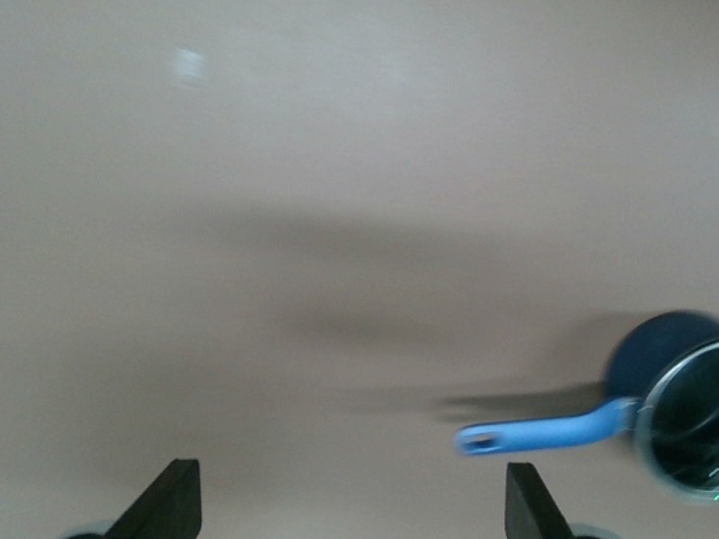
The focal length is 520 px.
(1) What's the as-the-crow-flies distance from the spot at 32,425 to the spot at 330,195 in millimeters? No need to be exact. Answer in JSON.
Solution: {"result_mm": 376}
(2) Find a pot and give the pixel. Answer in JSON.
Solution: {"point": [666, 351]}
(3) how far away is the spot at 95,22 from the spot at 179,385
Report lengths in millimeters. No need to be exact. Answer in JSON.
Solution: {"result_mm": 334}
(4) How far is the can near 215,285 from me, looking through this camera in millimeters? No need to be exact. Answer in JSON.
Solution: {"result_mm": null}
